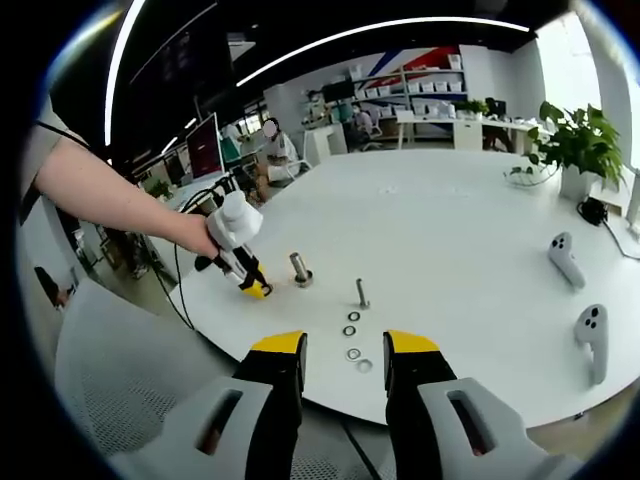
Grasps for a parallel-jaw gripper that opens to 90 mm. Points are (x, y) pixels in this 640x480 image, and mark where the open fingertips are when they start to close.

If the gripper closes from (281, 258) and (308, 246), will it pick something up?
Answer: No

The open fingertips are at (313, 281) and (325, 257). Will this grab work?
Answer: No

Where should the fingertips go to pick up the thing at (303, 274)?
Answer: [[284, 275], [314, 260]]

